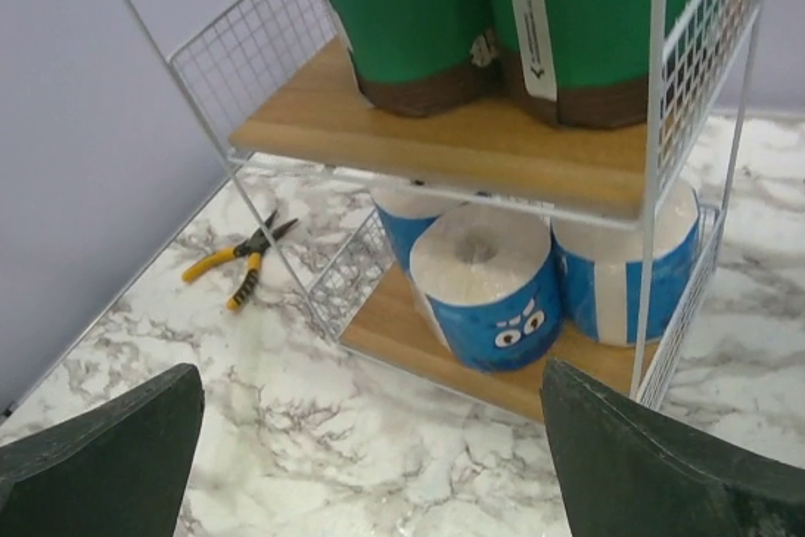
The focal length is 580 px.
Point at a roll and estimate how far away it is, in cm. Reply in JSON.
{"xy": [482, 267], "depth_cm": 44.1}
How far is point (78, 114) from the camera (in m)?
0.724
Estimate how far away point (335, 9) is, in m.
0.325
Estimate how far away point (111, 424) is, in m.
0.102
